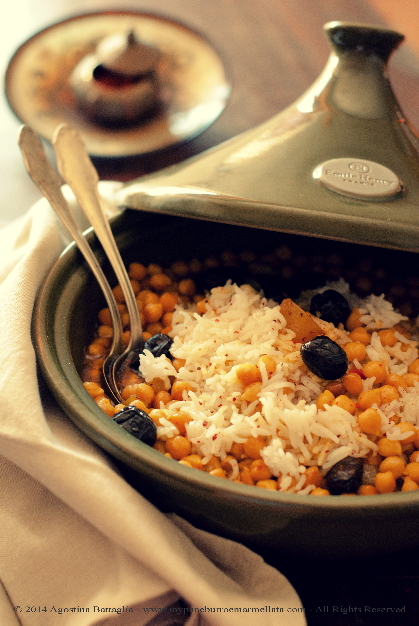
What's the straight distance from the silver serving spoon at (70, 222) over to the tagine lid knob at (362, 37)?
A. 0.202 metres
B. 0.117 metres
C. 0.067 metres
A.
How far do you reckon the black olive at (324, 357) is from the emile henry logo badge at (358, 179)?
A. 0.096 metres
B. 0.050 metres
A.
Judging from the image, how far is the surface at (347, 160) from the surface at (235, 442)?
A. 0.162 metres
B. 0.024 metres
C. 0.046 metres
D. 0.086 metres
A.
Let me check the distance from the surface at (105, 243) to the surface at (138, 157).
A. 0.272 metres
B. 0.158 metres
B.
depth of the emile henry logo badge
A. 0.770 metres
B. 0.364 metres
B.
